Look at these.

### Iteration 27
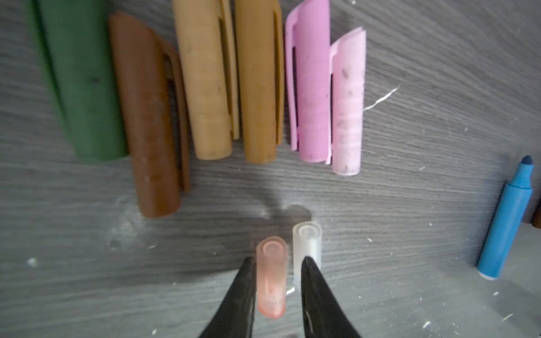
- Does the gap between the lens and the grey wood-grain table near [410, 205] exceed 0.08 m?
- yes
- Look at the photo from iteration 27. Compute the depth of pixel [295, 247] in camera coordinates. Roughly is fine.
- 0.10 m
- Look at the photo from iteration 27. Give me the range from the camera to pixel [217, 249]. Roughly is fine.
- 0.09 m

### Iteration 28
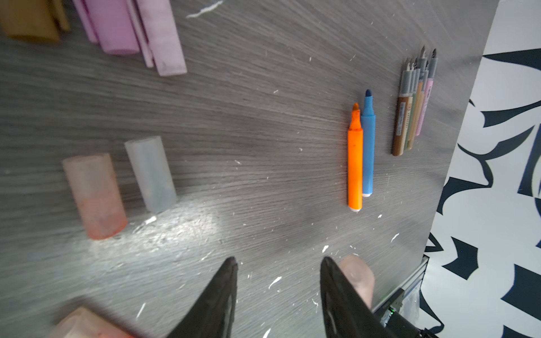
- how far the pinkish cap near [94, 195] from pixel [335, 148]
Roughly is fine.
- 0.19 m
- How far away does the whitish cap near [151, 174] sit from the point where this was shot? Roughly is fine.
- 0.10 m
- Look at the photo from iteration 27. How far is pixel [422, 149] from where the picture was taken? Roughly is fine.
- 0.12 m
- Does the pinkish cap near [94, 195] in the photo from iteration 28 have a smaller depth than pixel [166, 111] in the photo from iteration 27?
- no
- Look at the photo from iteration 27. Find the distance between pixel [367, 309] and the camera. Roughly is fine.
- 0.15 m
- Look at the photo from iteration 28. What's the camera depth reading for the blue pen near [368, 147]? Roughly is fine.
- 0.22 m
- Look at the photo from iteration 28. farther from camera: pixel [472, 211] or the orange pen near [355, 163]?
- pixel [472, 211]
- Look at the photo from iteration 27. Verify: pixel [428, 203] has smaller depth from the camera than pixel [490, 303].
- yes
